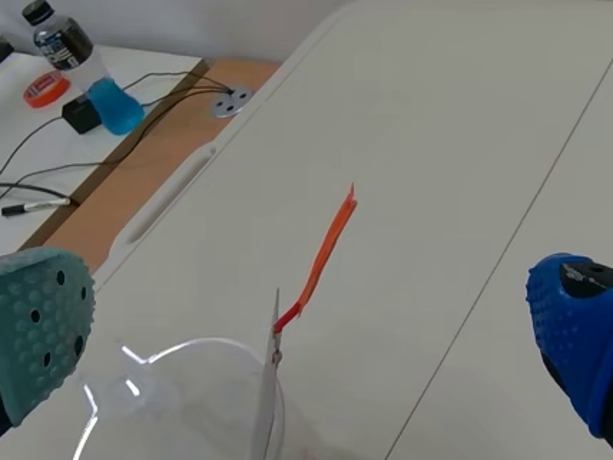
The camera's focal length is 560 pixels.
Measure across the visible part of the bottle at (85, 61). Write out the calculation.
True size ≈ 5.9 cm
Opposite edges: (69, 76), (97, 52)
Apparent size = sqrt((97 - 69)^2 + (76 - 52)^2) = 37 px
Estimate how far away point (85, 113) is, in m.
0.967
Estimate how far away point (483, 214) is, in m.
0.339
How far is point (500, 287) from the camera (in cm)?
30.7
